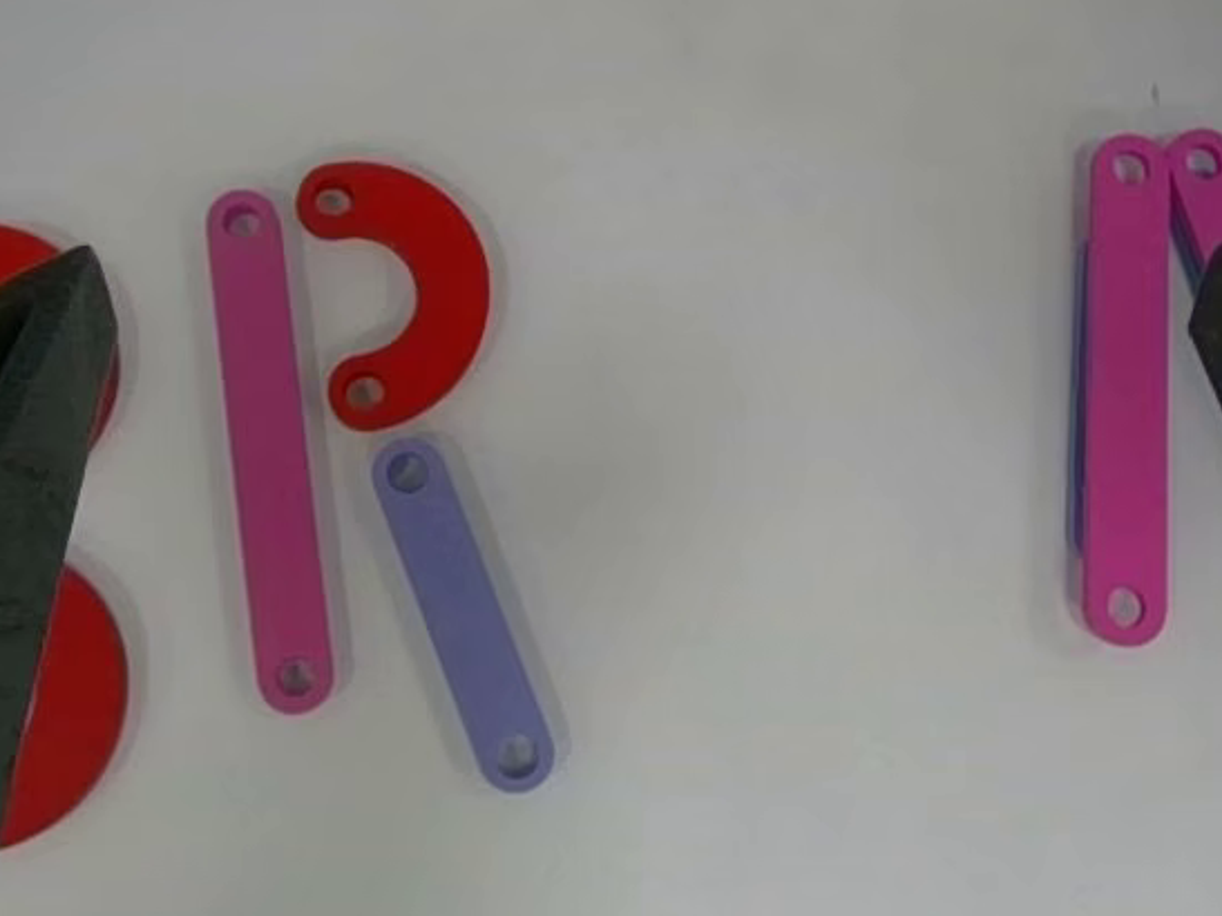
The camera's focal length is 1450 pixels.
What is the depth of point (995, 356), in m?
0.37
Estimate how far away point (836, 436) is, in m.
0.36
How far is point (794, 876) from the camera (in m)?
0.34
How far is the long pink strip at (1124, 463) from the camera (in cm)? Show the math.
Actual size ≈ 13.1 cm
Edges: (1123, 644), (1126, 137)
Size in the image = √((1126 − 1123)² + (644 − 137)²) = 507 px
Depth = focal length × actual size ÷ size in the image = 1450 × 13.1 ÷ 507 = 37.5 cm
